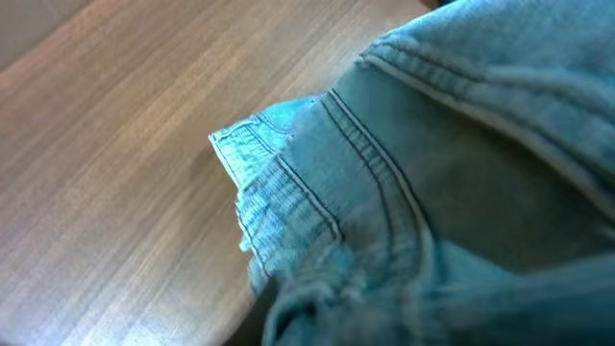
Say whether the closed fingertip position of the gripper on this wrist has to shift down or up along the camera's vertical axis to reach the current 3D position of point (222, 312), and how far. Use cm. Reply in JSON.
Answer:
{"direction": "down", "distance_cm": 10.8}

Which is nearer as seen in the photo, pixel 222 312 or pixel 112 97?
pixel 222 312

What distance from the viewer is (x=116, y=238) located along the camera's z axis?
31.5 centimetres

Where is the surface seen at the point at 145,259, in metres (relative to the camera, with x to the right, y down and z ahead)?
(-0.165, 0.088, 0.315)

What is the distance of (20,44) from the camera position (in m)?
0.332

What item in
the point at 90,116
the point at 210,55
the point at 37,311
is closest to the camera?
the point at 37,311

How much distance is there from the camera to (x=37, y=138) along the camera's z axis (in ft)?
1.061

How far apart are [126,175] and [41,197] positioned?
0.081m

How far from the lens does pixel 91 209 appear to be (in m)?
0.317

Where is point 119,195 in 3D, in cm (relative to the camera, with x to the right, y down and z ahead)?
(-19.7, 2.4, 32.4)

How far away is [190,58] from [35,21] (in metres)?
0.158

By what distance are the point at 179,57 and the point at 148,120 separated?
8.6cm

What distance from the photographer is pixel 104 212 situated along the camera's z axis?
318mm

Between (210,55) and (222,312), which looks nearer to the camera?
(222,312)

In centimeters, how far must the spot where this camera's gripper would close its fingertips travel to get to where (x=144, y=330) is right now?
28.5

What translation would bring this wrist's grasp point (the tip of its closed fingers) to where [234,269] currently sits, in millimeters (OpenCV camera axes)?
(-76, 68, 232)

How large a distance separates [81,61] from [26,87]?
0.061m

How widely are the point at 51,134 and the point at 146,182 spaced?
0.366 ft

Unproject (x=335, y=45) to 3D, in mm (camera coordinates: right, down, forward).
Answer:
(37, -168, 411)

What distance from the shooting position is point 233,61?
0.381 metres

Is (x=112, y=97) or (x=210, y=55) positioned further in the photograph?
(x=210, y=55)

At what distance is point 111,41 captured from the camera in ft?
1.183

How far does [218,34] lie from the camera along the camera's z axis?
386 millimetres

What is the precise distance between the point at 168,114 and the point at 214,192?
104mm

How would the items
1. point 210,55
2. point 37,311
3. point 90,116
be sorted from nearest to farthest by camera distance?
point 37,311
point 90,116
point 210,55

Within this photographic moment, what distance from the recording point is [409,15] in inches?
17.49

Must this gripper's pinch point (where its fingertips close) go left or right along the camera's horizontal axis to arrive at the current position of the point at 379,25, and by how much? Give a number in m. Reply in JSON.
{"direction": "right", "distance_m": 0.100}
